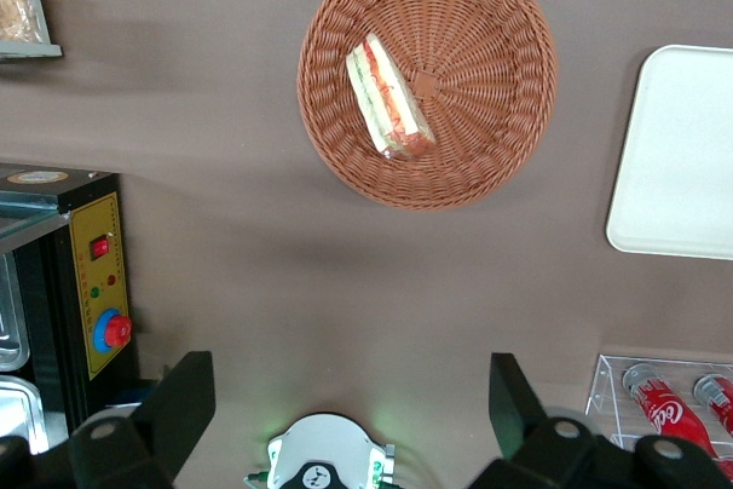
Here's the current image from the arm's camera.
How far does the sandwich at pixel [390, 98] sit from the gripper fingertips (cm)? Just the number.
37
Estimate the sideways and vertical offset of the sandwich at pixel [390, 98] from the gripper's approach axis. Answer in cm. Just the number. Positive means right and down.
1, -11
